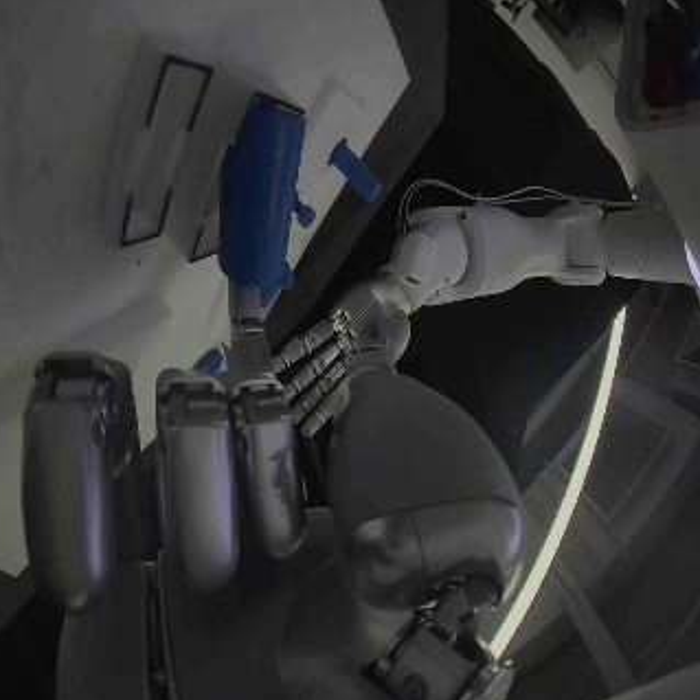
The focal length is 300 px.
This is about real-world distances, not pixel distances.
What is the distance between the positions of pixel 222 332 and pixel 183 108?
0.229 meters

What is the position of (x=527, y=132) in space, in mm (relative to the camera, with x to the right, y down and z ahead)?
(710, -656, 929)

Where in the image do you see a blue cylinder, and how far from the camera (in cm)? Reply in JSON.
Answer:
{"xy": [262, 200], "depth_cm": 10.6}

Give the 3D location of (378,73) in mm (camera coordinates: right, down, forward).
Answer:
(27, -168, 189)

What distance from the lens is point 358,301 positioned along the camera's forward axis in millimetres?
325

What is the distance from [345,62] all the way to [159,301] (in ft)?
0.518

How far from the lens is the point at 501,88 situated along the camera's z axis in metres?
0.906

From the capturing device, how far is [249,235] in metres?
0.112

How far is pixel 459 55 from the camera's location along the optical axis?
908 mm

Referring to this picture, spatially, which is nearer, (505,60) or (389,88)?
(389,88)

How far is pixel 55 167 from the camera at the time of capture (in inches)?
1.99

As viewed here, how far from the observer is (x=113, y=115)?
0.192 feet

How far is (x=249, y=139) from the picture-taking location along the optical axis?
92mm

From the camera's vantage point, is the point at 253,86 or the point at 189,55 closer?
the point at 189,55

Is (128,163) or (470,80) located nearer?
(128,163)

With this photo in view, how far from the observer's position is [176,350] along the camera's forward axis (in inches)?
8.09

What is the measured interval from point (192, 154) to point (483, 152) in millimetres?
1214

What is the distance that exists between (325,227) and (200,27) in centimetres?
30.6
